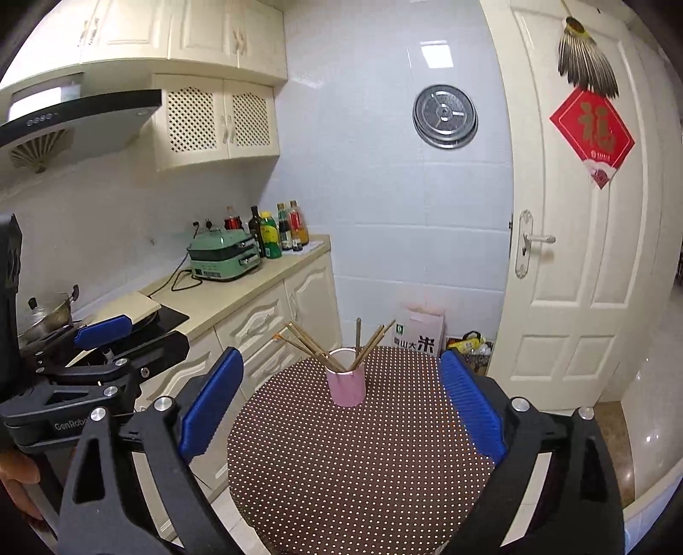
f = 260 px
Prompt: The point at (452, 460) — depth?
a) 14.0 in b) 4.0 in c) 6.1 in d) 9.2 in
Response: a

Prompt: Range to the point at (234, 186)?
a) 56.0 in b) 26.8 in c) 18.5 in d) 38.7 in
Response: a

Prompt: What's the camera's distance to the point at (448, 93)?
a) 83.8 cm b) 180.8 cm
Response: a

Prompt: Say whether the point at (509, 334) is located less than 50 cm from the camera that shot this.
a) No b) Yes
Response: a

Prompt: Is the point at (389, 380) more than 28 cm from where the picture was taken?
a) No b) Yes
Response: b

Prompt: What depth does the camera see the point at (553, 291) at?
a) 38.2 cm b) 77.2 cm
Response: b

